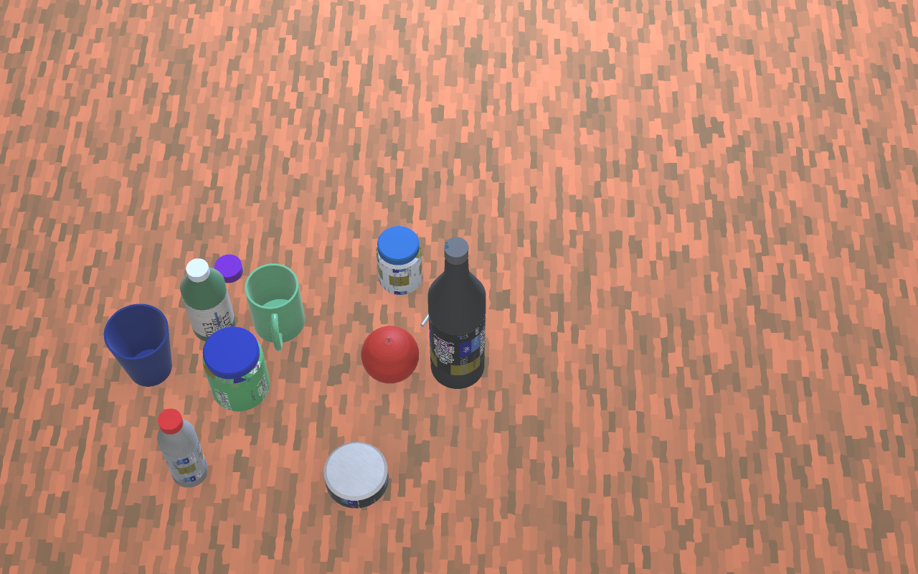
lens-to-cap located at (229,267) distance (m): 2.07
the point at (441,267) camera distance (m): 2.09
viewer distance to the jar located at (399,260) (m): 1.99
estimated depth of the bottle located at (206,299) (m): 1.94
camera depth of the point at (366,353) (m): 1.95
